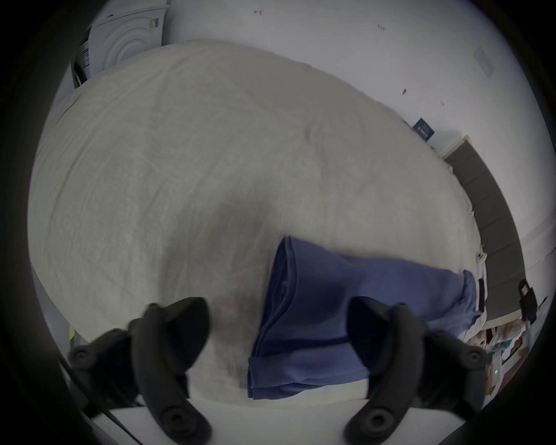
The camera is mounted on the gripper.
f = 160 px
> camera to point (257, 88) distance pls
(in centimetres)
About 24.1 centimetres from the camera.
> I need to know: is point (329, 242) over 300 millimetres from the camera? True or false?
false
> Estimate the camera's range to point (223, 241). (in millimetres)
Estimated at 122 millimetres.
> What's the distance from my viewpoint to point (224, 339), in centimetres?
Looks like 9.3 centimetres.
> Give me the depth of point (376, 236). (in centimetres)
Approximately 17.6 centimetres.
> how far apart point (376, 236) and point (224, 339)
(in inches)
Around 7.4 inches.
